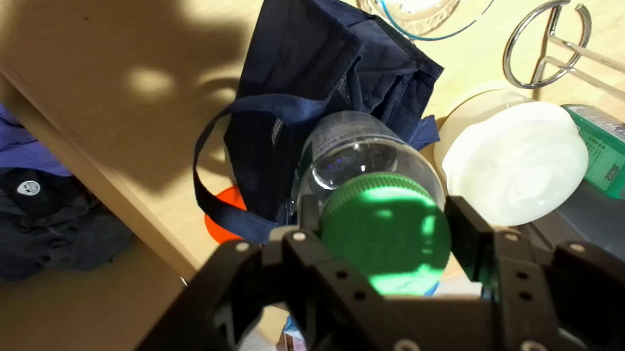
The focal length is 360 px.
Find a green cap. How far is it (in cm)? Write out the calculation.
Location: (385, 227)
Edges: (338, 188), (441, 274)
Apparent size = sqrt((441 - 338)^2 + (274 - 188)^2) = 134 px
Actual size ≈ 5.7 cm
Distance = focal length * actual size / apparent size = 360 * 5.7 / 134 = 15.3 cm
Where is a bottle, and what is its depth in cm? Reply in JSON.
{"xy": [369, 177], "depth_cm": 15.2}
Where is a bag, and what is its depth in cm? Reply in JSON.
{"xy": [333, 62], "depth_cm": 29.9}
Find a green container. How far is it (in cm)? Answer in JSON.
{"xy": [602, 128], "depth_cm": 56.2}
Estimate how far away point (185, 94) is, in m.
0.493
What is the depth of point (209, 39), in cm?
45.8
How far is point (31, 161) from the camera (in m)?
0.681
